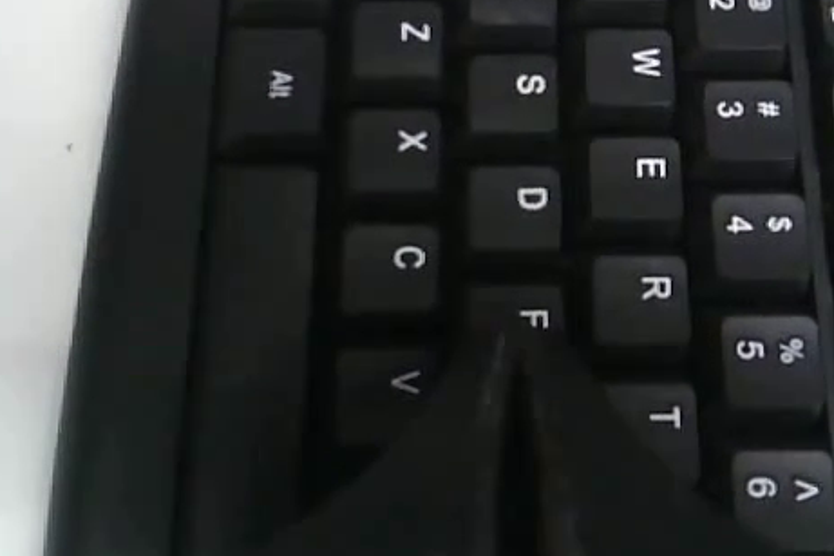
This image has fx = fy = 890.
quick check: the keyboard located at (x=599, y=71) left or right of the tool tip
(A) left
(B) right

(B)

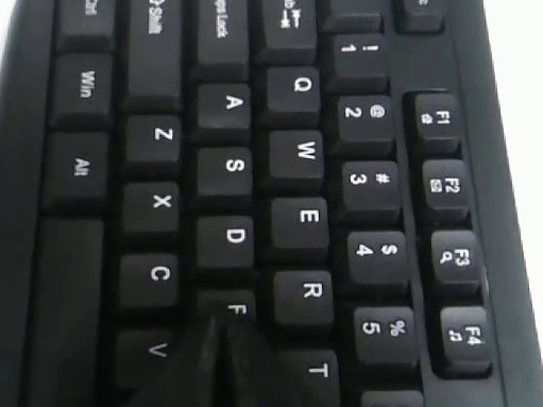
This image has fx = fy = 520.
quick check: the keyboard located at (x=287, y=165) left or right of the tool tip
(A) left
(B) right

(B)

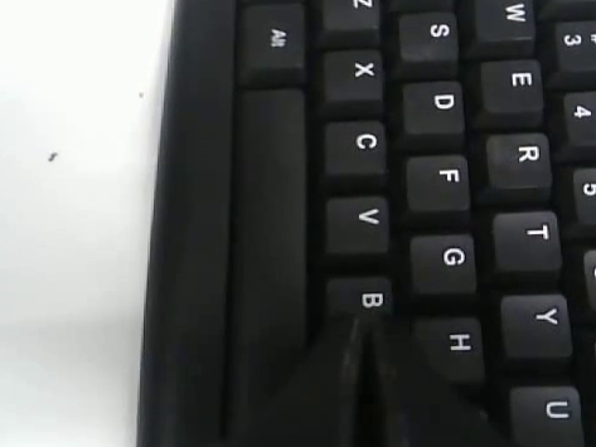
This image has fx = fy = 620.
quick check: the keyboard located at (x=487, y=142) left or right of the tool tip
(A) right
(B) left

(A)

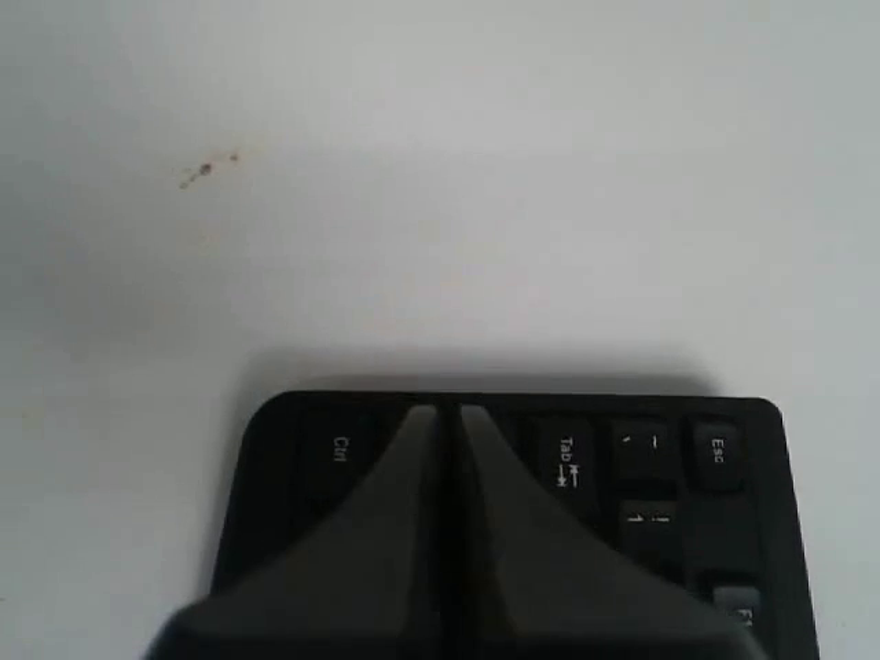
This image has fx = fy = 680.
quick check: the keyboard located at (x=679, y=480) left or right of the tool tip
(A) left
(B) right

(B)

